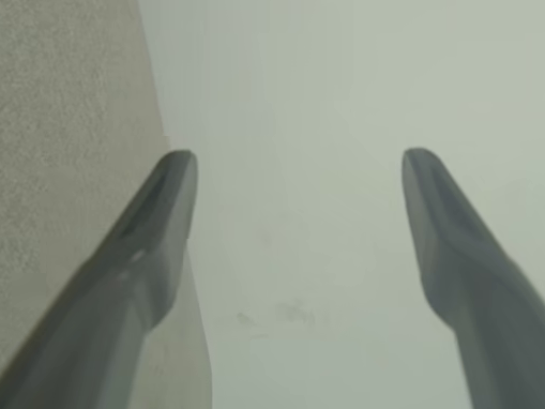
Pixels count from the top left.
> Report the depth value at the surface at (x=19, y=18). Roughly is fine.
229mm
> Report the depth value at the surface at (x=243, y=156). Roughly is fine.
736mm
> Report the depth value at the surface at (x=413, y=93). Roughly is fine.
644mm
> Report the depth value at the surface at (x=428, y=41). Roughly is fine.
593mm
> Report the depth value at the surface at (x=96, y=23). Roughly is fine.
304mm
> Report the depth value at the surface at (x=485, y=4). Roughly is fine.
556mm
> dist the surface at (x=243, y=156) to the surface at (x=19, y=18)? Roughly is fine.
512mm
